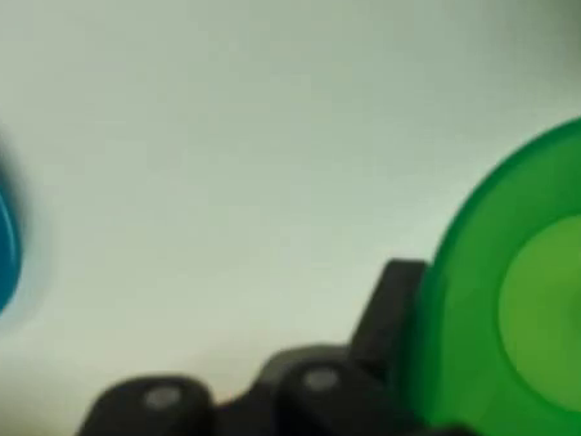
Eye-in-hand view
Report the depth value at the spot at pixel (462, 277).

15.8 cm

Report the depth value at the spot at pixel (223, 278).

32.0 cm

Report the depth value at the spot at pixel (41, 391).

36.2 cm

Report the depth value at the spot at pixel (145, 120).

29.6 cm

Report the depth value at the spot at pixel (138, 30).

28.1 cm

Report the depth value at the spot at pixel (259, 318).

32.6 cm

